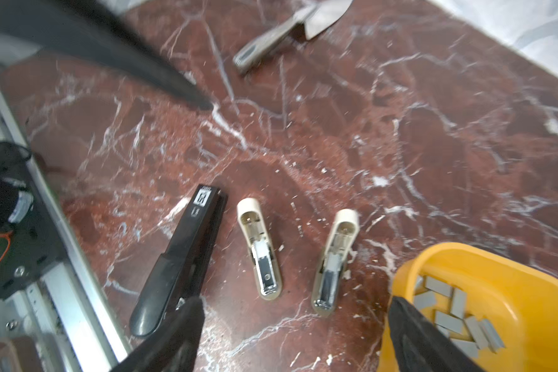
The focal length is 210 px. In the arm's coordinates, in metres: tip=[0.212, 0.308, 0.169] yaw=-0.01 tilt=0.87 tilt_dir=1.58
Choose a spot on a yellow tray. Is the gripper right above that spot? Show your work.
Yellow tray: pixel (538, 289)
Spot straight below the gripper: (293, 291)
Error right in the picture ≈ 0.231 m
Error up in the picture ≈ 0.003 m
Picture right, in the arm's axes = (cos(yaw), sin(yaw)) = (cos(-0.01), sin(-0.01)) = (1.000, -0.010)
Picture up, in the arm's axes = (-sin(yaw), cos(yaw)) = (0.010, 1.000)
Move = error right * picture right + error up * picture up = 0.231 * (1.000, -0.010) + 0.003 * (0.010, 1.000) = (0.231, 0.001) m
Target = tip + move = (0.212, 0.308) + (0.231, 0.001) = (0.443, 0.309) m
Length of the move = sqrt(0.231^2 + 0.001^2) = 0.231 m
Lined up (within 0.02 m)? 0.231 >= 0.02, so no
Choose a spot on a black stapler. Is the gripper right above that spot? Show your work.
Black stapler: pixel (182, 259)
Spot straight below the gripper: (293, 291)
Error right in the picture ≈ -0.107 m
Error up in the picture ≈ 0.028 m
Picture right, in the arm's axes = (cos(yaw), sin(yaw)) = (cos(-0.01), sin(-0.01)) = (1.000, -0.010)
Picture up, in the arm's axes = (-sin(yaw), cos(yaw)) = (0.010, 1.000)
Move = error right * picture right + error up * picture up = -0.107 * (1.000, -0.010) + 0.028 * (0.010, 1.000) = (-0.107, 0.029) m
Target = tip + move = (0.212, 0.308) + (-0.107, 0.029) = (0.105, 0.337) m
Length of the move = sqrt((-0.107)^2 + 0.029^2) = 0.111 m
Lined up (within 0.02 m)? 0.111 >= 0.02, so no
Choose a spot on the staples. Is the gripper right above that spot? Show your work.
Staples: pixel (457, 312)
Spot straight below the gripper: (293, 291)
Error right in the picture ≈ 0.178 m
Error up in the picture ≈ -0.019 m
Picture right, in the arm's axes = (cos(yaw), sin(yaw)) = (cos(-0.01), sin(-0.01)) = (1.000, -0.010)
Picture up, in the arm's axes = (-sin(yaw), cos(yaw)) = (0.010, 1.000)
Move = error right * picture right + error up * picture up = 0.178 * (1.000, -0.010) + (-0.019) * (0.010, 1.000) = (0.178, -0.021) m
Target = tip + move = (0.212, 0.308) + (0.178, -0.021) = (0.390, 0.287) m
Length of the move = sqrt(0.178^2 + (-0.021)^2) = 0.179 m
Lined up (within 0.02 m)? 0.179 >= 0.02, so no
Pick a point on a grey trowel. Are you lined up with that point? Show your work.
Grey trowel: pixel (271, 41)
Spot straight below the gripper: (293, 291)
Error right in the picture ≈ -0.037 m
Error up in the picture ≈ 0.351 m
Picture right, in the arm's axes = (cos(yaw), sin(yaw)) = (cos(-0.01), sin(-0.01)) = (1.000, -0.010)
Picture up, in the arm's axes = (-sin(yaw), cos(yaw)) = (0.010, 1.000)
Move = error right * picture right + error up * picture up = -0.037 * (1.000, -0.010) + 0.351 * (0.010, 1.000) = (-0.033, 0.351) m
Target = tip + move = (0.212, 0.308) + (-0.033, 0.351) = (0.179, 0.659) m
Length of the move = sqrt((-0.033)^2 + 0.351^2) = 0.353 m
Lined up (within 0.02 m)? 0.353 >= 0.02, so no
